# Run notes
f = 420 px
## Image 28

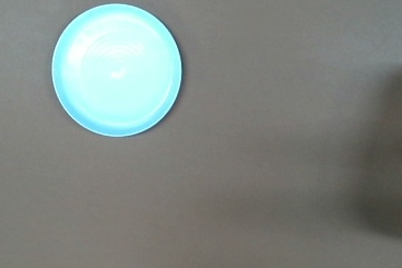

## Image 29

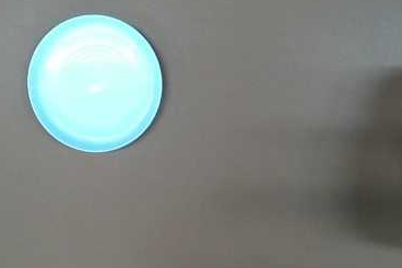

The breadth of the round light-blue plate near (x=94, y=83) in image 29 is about 18.5 centimetres.
